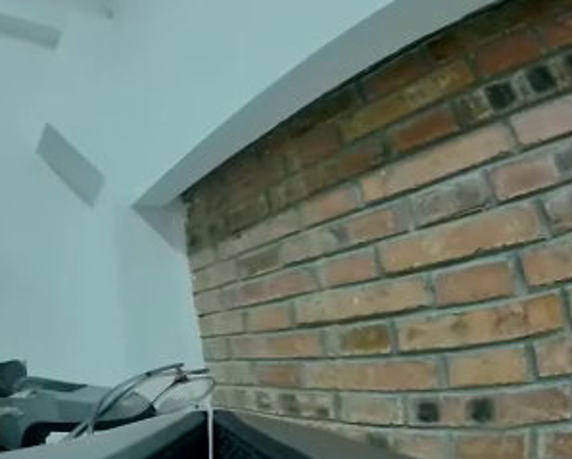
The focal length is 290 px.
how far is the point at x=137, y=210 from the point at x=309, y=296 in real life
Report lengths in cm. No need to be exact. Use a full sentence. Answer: The straight-line distance between the point at x=309, y=296 and the point at x=137, y=210 is 51 cm.
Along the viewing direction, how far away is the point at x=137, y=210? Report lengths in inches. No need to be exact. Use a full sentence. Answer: The camera is separated from the point at x=137, y=210 by 28 in.
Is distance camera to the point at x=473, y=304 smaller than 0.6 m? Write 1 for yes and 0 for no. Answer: 1
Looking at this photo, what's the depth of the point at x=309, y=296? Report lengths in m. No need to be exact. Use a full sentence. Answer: From the viewpoint of this photo, the point at x=309, y=296 is 0.53 m away.
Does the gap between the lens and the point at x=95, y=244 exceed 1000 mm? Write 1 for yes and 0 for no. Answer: 0
